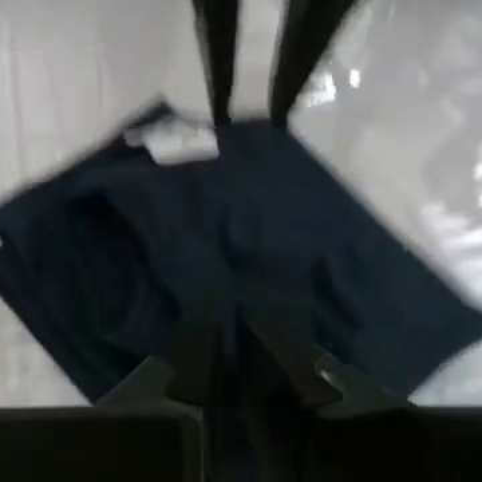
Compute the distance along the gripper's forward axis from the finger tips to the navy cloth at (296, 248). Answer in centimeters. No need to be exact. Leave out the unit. 13
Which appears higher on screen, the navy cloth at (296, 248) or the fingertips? the navy cloth at (296, 248)
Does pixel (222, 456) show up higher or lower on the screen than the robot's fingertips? lower
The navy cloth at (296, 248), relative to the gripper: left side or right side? right
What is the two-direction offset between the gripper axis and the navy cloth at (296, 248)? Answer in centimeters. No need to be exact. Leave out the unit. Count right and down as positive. [5, 3]
